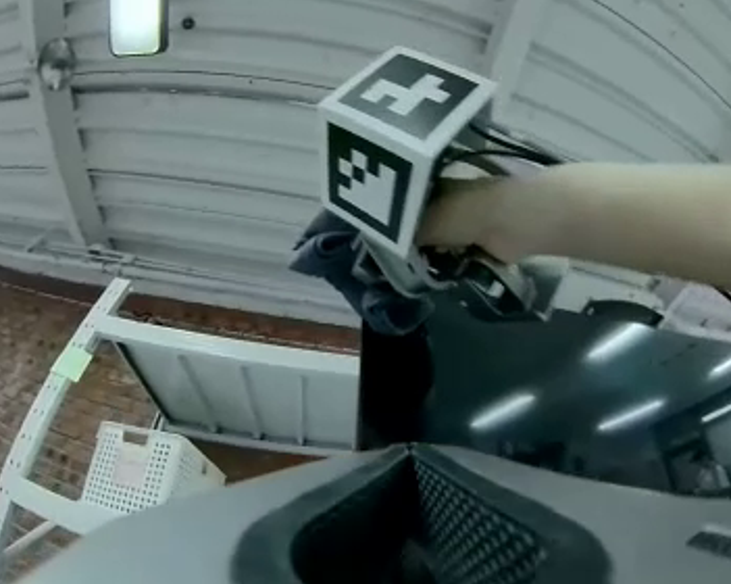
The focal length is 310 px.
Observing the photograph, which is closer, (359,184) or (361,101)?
(361,101)

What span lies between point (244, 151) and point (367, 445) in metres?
1.552

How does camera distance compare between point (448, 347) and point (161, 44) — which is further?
point (161, 44)

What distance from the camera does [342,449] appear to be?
111.1cm

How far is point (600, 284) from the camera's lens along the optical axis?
143.1cm

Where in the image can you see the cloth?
[350, 268]

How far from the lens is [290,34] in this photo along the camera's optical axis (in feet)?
3.451

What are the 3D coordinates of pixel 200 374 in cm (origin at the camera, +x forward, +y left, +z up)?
(80.7, 45.0, -22.2)

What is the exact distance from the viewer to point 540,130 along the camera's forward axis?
125.1cm

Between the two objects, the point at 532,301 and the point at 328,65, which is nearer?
the point at 532,301

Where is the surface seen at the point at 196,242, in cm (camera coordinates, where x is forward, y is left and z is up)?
(177.0, 100.3, 28.7)

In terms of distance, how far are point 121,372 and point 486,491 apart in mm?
1652

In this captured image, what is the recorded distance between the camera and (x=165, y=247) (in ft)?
5.900

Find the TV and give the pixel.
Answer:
[629, 401]

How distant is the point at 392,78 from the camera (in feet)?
0.457

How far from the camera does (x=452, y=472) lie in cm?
8.6

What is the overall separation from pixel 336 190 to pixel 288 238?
1630mm

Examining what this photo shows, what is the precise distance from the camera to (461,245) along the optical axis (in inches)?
7.16

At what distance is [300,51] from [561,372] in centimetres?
142.5
